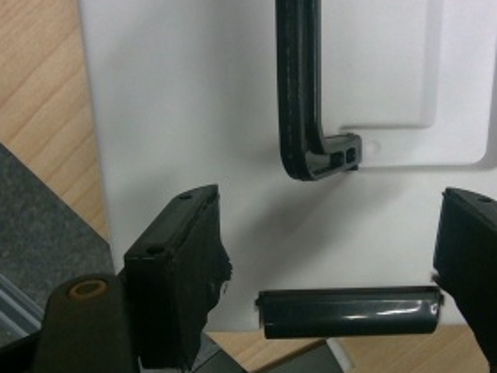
Any idea how wide the black latch at (x=348, y=311) is? [cm] A rough figure will do. Number only.

2

Longest visible extent of the black latch at (x=348, y=311)? [cm] A rough figure will do. Number only.

7

From this vantage point, how far off is the black latch at (x=348, y=311)? [cm] A rough figure will do. Number only.

15

